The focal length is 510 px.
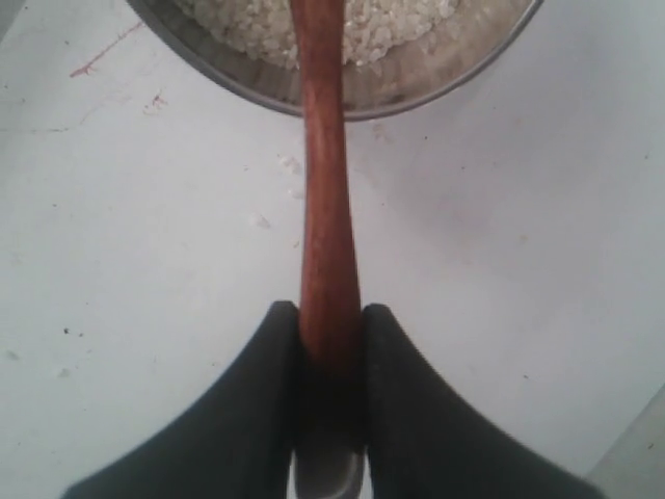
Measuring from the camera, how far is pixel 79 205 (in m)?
0.20

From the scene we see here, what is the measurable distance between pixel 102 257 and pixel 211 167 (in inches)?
2.24

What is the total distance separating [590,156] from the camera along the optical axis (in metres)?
0.29

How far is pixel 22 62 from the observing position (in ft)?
0.59

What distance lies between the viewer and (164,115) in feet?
0.66

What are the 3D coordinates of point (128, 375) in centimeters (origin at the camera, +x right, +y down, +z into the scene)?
(-9.0, 6.6, 22.8)

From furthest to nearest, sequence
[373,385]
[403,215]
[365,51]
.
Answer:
[403,215] > [365,51] > [373,385]

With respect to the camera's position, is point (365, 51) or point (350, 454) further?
point (365, 51)

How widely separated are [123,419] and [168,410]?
2.0 cm

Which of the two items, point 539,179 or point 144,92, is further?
point 539,179

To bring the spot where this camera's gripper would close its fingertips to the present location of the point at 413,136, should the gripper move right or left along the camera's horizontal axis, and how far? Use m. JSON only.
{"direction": "right", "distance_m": 0.039}

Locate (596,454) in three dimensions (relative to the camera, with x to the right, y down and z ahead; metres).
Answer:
(0.191, 0.164, 0.372)

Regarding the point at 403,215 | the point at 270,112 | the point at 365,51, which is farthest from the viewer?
the point at 403,215

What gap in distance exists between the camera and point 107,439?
0.23m

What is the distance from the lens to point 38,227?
7.80 inches

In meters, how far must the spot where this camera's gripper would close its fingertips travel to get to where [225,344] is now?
0.13

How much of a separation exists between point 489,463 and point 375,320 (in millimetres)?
46

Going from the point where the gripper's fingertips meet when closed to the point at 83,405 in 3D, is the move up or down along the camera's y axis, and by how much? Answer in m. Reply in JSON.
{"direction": "down", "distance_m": 0.046}

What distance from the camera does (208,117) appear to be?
208mm

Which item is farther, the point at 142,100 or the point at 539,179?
the point at 539,179

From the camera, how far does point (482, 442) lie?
0.223ft

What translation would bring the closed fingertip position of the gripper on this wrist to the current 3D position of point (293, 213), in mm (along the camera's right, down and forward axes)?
(-17, -38, 113)

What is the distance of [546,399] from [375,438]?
11.39 inches

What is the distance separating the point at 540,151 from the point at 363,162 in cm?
10.2

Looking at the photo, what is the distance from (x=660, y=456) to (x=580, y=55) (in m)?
0.33

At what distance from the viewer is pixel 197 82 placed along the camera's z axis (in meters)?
0.20

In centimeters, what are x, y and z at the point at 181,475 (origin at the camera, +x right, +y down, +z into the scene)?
(-1.7, 2.9, 6.0)
